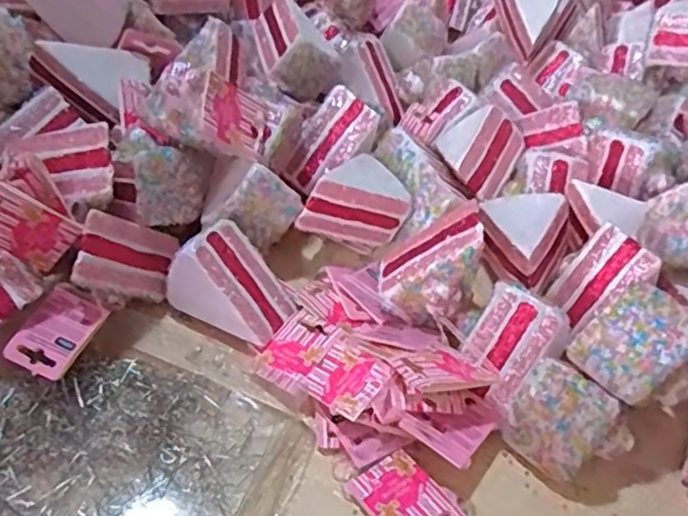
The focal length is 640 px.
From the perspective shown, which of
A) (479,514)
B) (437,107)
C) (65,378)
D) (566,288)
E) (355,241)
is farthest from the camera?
(437,107)

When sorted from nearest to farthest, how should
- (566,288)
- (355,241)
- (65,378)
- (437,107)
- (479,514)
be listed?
1. (479,514)
2. (65,378)
3. (566,288)
4. (355,241)
5. (437,107)

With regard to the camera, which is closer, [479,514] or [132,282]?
[479,514]

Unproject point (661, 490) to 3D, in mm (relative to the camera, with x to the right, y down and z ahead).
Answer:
(205, 151, 410)

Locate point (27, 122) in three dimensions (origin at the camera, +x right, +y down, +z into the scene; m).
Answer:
(-0.251, -0.106, 0.506)

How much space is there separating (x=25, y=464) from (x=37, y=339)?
0.289 ft

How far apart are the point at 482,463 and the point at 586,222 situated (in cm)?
20.9

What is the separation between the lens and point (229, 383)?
1.465ft

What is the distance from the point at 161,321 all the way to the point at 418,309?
198 millimetres

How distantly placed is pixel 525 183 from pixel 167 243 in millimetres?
308

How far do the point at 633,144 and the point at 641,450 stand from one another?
0.248 meters

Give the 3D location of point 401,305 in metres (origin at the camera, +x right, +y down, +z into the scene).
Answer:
(0.042, 0.036, 0.471)

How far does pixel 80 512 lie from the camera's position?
0.370m

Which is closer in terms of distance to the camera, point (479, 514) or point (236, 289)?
point (479, 514)

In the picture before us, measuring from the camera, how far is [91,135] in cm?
43.7

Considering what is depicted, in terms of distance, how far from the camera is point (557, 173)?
1.829ft

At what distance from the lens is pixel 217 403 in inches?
17.04

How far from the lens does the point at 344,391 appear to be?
417mm

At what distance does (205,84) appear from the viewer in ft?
1.544

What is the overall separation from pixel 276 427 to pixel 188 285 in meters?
0.119

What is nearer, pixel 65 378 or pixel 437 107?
pixel 65 378

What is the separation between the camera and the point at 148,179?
18.23 inches

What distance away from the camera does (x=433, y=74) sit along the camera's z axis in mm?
672
